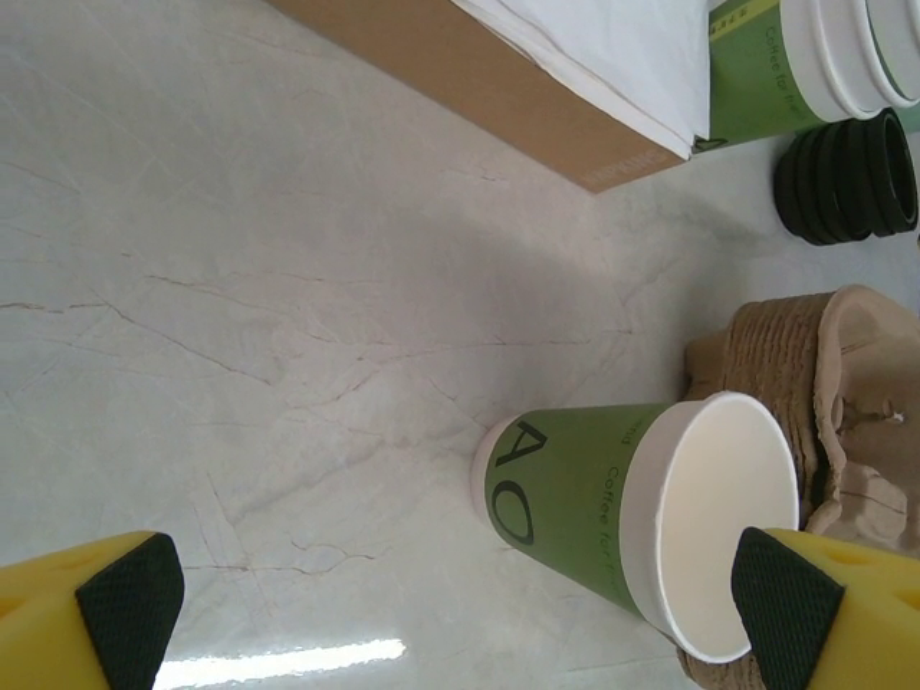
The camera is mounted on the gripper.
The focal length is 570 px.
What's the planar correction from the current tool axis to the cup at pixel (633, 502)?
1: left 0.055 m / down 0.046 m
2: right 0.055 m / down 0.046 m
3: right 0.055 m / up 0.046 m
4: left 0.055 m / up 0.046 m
2
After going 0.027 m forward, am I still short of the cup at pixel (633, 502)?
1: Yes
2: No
1
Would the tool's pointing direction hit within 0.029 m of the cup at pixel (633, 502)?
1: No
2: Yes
1
